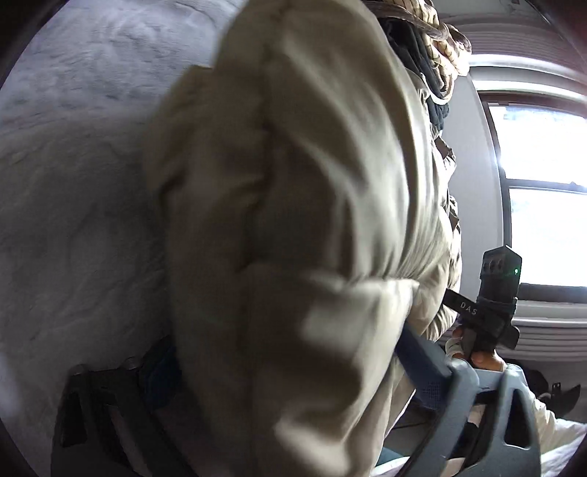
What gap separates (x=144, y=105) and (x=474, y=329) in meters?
0.35

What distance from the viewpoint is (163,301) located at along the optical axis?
9.8 centimetres

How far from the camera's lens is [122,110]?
0.07m

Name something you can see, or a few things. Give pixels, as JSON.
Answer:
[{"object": "bright window", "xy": [543, 191]}, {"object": "jacket", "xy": [294, 220]}]

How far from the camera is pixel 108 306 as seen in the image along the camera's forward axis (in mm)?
76

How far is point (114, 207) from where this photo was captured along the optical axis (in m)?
0.08

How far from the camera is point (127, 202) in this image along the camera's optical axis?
0.08 metres

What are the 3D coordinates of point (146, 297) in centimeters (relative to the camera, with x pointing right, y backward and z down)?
(-7.1, -9.2, 2.2)

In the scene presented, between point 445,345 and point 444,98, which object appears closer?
point 445,345

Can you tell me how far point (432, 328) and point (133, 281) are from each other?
30.3cm

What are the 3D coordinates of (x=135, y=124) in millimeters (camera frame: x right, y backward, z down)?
(-76, -76, -61)

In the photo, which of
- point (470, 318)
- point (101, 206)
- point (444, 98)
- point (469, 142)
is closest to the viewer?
point (101, 206)

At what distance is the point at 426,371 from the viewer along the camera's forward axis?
0.07 meters

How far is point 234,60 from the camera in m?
0.05

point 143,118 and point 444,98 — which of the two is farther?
point 444,98

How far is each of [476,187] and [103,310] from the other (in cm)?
130.1

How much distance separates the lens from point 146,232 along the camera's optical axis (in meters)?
0.09

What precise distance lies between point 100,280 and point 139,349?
0.04 metres
